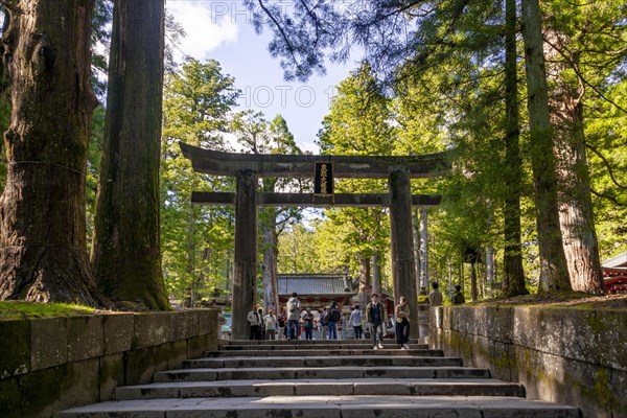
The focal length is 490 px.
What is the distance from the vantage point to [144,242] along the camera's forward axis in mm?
6777

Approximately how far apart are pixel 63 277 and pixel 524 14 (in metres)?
6.66

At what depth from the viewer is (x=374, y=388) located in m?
5.43

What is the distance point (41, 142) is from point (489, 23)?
6309mm

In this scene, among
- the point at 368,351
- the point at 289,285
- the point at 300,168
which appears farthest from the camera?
the point at 289,285

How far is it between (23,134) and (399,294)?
1007cm

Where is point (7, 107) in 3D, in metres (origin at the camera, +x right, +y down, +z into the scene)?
(-5.19, -1.73, 8.26)

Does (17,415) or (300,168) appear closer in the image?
(17,415)

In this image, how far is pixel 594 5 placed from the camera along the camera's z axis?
793 centimetres

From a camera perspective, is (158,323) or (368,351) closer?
(158,323)

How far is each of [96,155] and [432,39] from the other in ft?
25.7

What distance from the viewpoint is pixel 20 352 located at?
3.63 meters

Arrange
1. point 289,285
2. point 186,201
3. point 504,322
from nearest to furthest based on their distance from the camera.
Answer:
point 504,322 < point 186,201 < point 289,285

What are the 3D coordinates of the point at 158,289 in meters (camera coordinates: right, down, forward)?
(-2.19, 1.14, 6.86)

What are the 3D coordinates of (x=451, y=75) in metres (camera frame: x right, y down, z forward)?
(2.52, -2.43, 8.87)

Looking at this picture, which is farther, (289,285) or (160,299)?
(289,285)

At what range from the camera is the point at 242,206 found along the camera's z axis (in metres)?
13.0

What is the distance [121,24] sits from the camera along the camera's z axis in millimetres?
7262

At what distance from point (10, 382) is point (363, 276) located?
21122 millimetres

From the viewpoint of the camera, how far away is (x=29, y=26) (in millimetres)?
5152

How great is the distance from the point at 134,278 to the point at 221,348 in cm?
338

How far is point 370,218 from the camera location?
71.6ft

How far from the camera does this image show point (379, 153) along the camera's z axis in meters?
21.6
